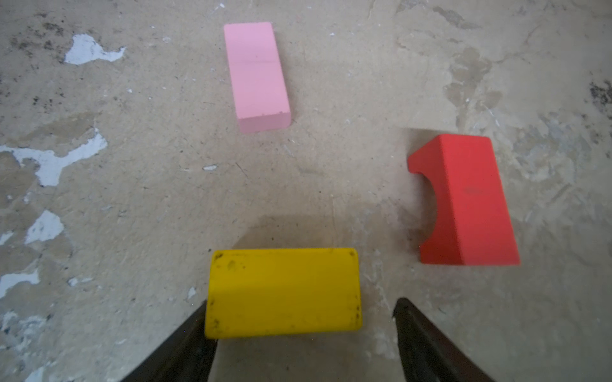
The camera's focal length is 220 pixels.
Input: If you removed whichever of the red arch block at (470,201) or the pink block at (257,75) is further left in the image, which would remain?
Output: The red arch block
Input: Filling the blank in 'the pink block at (257,75) is to the ___ of the red arch block at (470,201)', which word makes it false, left or right?
Output: Right
Input: Compared with the yellow block at (283,293), does the pink block at (257,75) need the focus ring turned more toward minimum focus?
Output: No
